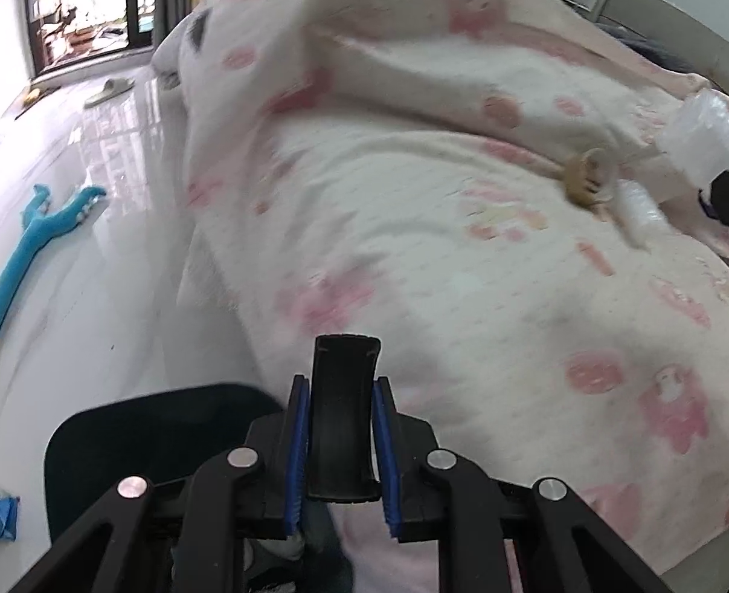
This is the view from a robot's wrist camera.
Measure how far the spot at pixel [67, 154] and the spot at pixel [439, 344] are from each other. (Unit: millimeters) Just the number.

1293

quick q: the spot at pixel [391, 306] farther from cam than the spot at pixel [519, 107]? True or false?

false

From where this photo was taken, how far away is the spot at pixel [439, 344] (millimeters)? Just the number.

150

Looking at this photo, what's the depth of the spot at pixel [258, 154] (millimeters)? Just the number.

265

